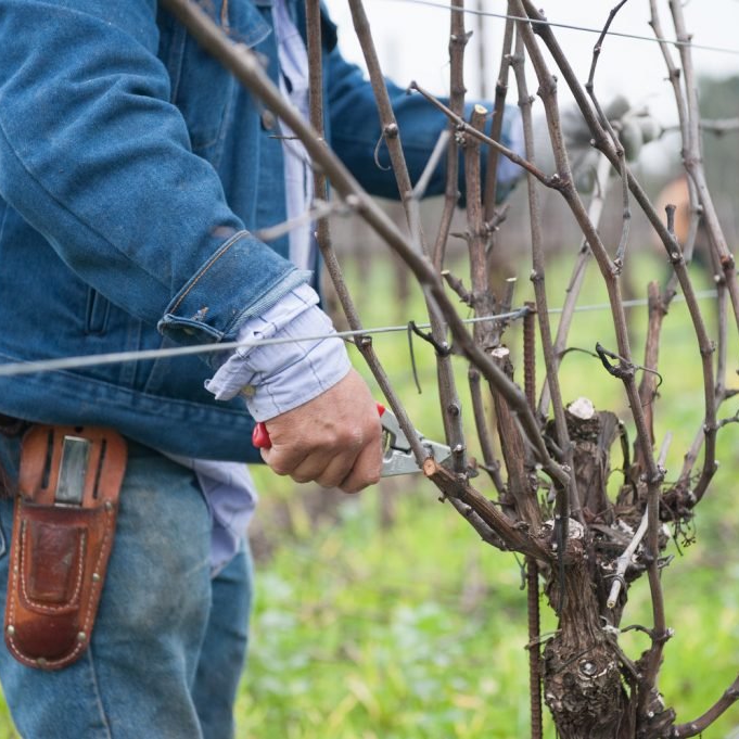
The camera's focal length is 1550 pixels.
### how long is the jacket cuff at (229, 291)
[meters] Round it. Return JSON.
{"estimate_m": 0.1}

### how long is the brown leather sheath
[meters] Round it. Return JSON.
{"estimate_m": 0.2}

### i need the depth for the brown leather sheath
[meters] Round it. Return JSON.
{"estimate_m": 1.4}

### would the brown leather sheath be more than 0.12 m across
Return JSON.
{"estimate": false}

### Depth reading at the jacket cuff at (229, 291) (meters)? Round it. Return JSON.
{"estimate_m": 1.2}

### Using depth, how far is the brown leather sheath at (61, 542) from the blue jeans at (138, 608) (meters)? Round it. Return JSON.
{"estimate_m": 0.1}

